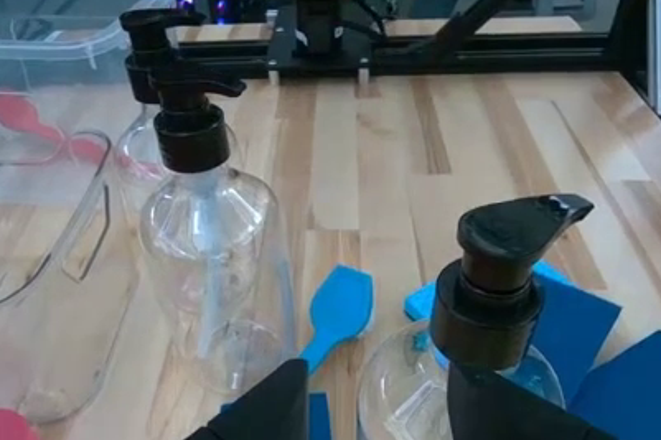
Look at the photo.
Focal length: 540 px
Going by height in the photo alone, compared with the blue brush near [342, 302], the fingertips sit lower.
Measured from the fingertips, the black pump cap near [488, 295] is 0.05 m away.
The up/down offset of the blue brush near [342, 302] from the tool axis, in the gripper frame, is 0.07 m down.
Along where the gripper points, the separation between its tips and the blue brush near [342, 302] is 0.22 m.
